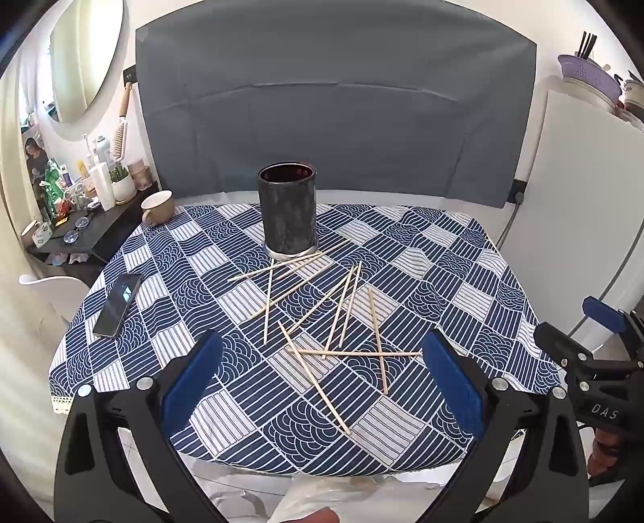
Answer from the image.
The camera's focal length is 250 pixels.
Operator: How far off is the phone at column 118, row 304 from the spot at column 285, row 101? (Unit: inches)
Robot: roughly 23.4 inches
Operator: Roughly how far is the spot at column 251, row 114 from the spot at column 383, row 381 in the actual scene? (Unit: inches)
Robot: 25.6 inches
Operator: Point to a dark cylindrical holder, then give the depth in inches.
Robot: column 288, row 213, 16.4 inches
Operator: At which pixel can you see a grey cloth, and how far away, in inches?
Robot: column 334, row 121, 21.8 inches
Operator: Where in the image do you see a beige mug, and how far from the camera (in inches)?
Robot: column 156, row 207, 21.2 inches
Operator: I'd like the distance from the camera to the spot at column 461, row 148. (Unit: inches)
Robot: The spot at column 461, row 148 sits about 22.3 inches away.
